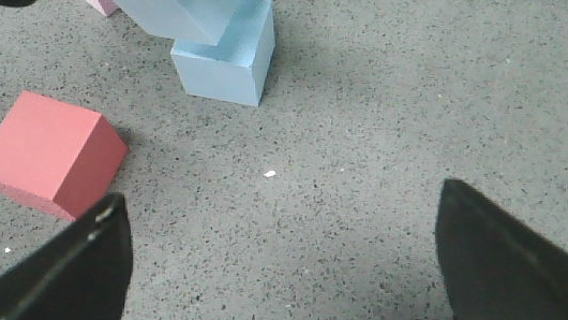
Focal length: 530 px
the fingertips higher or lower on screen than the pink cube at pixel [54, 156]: lower
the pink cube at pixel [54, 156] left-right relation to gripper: left
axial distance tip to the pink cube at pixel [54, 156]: 0.195 metres
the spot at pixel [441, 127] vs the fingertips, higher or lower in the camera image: higher
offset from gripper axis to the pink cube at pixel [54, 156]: 0.145 metres to the left, then 0.089 metres down
